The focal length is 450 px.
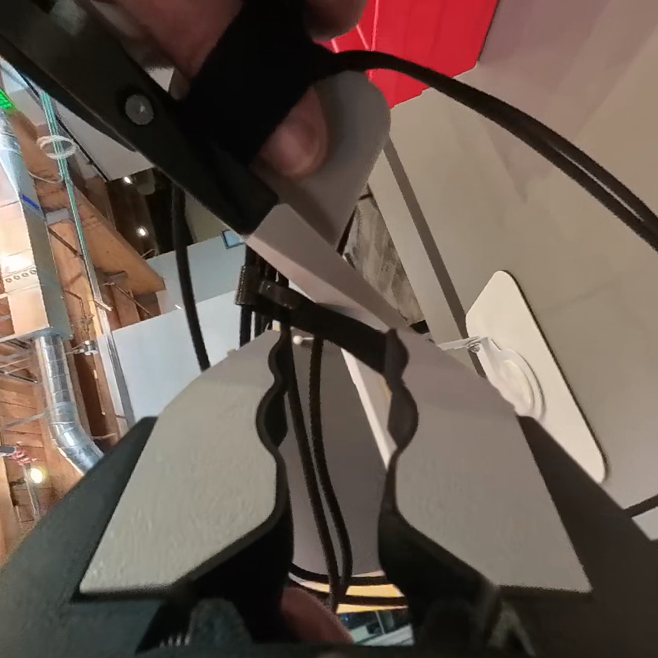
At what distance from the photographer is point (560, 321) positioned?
1.282 ft

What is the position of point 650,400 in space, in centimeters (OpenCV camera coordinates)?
(22.9, 5.4, 30.9)

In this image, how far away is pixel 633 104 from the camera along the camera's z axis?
26.2 cm

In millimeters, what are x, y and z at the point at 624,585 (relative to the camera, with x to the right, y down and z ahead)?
(41, 36, 58)

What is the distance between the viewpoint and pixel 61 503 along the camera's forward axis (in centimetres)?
7.2

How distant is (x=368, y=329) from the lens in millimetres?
156

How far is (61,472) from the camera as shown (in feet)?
13.28

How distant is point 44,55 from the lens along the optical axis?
0.340 ft

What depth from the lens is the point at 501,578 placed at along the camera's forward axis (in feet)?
0.19

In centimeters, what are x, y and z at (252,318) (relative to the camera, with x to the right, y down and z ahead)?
(-2.7, -0.2, 16.4)

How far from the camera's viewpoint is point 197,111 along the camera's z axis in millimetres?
120

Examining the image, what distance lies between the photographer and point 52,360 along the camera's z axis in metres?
3.42
